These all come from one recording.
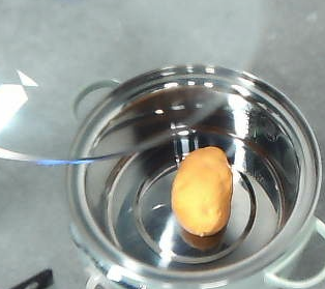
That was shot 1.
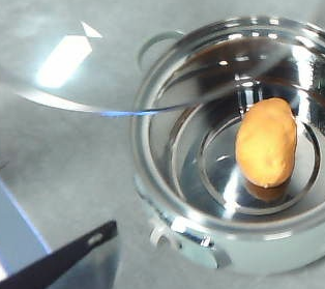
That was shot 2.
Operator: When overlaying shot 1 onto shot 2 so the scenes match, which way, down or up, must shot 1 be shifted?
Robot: up
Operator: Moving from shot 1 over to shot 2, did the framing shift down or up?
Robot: down
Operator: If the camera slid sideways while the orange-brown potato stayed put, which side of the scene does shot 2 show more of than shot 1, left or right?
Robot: left
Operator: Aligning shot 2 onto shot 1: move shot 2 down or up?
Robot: down
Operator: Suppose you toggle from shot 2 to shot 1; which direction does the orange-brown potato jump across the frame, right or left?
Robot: left
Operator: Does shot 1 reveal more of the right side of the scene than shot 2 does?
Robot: yes
